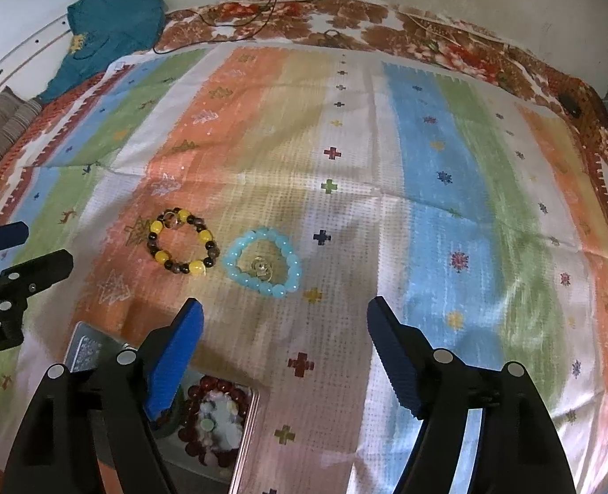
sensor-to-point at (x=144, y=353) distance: 7 cm
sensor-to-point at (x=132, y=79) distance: 44 cm
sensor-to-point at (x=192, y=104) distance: 36 cm
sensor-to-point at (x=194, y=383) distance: 18 cm
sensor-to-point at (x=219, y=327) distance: 21 cm
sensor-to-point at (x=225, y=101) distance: 36 cm
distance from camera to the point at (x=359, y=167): 29 cm
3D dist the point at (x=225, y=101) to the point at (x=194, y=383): 38 cm
